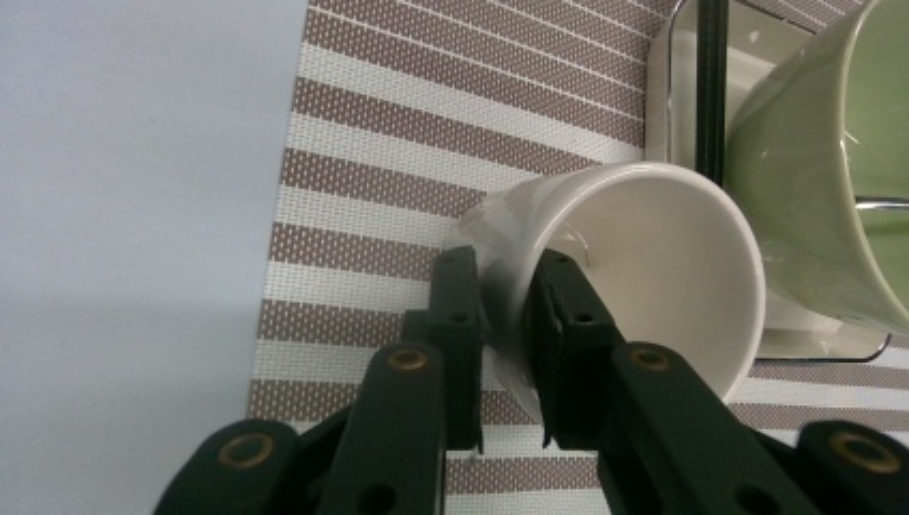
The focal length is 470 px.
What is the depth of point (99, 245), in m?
0.119
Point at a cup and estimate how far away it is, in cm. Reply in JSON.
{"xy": [820, 131], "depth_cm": 13.9}
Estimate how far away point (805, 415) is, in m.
0.224
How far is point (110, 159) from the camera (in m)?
0.122
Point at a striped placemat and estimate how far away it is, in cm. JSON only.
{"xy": [466, 95], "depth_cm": 16.3}
